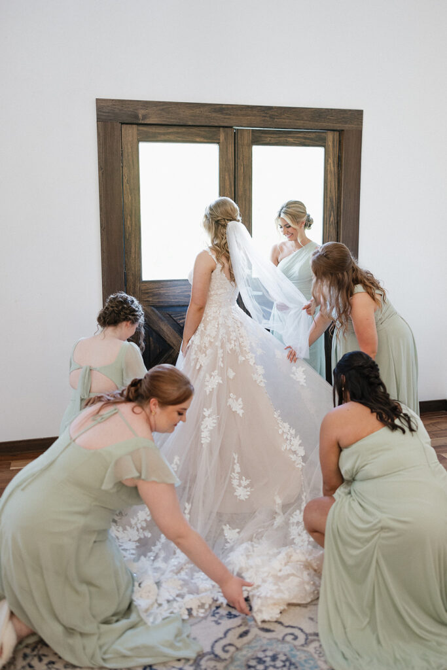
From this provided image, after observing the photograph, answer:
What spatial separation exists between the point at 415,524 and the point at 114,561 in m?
1.01

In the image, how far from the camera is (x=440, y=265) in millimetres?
4613

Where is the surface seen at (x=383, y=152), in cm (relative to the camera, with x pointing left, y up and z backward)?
(-118, 134, -430)

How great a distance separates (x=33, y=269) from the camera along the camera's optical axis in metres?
3.73

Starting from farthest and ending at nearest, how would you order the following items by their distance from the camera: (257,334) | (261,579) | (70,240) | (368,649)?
(70,240), (257,334), (261,579), (368,649)

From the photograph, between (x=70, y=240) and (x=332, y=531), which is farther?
(x=70, y=240)

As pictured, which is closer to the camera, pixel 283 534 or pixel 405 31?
pixel 283 534

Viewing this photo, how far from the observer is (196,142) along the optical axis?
12.7 ft

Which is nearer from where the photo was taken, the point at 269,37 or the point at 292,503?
the point at 292,503

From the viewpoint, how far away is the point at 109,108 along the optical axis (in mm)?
3662

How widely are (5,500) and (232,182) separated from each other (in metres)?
2.71

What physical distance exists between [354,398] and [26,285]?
2.47 metres

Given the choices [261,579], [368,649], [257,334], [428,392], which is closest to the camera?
[368,649]

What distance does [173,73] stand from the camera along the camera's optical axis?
3.75m

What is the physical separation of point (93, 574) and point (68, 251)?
2.36 meters

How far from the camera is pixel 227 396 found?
2.78 metres

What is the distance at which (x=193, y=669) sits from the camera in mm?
1816

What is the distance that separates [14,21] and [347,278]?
2537 mm

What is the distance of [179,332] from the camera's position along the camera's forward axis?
398 cm

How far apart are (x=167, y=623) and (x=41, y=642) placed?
0.43m

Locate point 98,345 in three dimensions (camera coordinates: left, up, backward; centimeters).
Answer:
(56, -5, -263)

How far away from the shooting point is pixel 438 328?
468cm

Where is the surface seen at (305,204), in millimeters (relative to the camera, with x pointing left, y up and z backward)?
(-590, 935, -4172)
